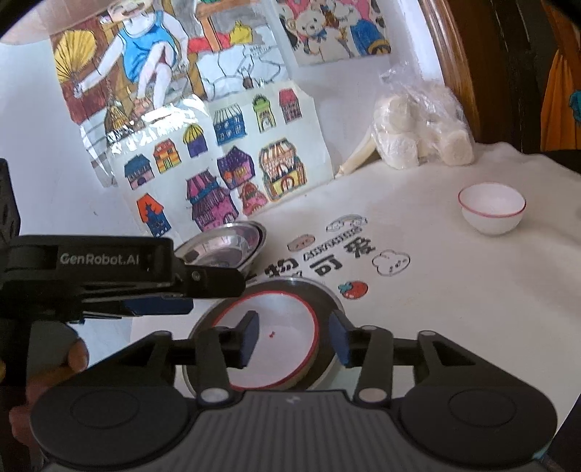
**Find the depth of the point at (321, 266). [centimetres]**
Estimated at 31.4 centimetres.

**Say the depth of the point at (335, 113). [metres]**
About 0.477 metres.

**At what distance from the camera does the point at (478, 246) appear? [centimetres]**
Somewhere near 24.6 centimetres.

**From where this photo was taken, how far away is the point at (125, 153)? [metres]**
Approximately 0.352 metres.

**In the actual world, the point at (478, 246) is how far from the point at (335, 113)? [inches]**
Roughly 14.7 inches in a straight line.

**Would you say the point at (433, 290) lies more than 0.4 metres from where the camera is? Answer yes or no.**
No

